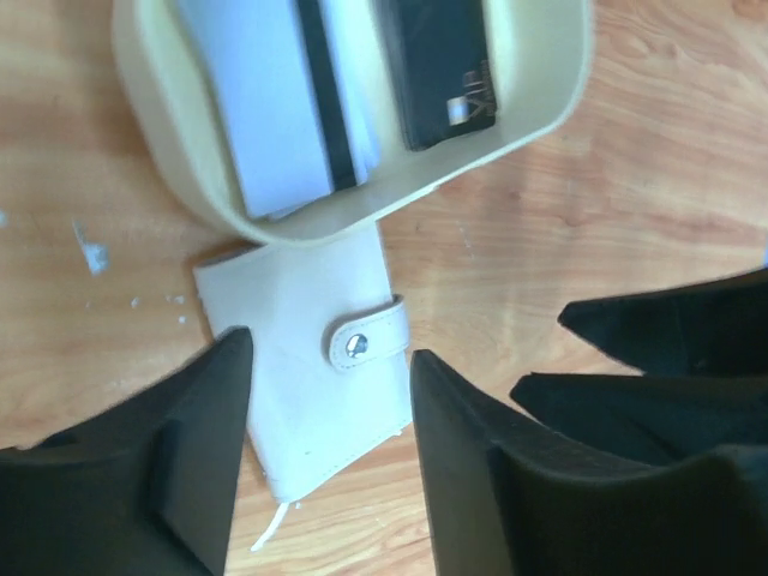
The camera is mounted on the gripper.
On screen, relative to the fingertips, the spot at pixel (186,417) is lower.
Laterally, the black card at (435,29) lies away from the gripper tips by 0.04 meters to the right.
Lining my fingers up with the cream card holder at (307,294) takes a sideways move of 0.01 meters to the left.
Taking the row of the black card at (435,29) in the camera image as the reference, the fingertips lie below it.
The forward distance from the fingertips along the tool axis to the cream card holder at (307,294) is 0.05 meters.
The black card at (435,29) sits 0.21 meters from the camera.
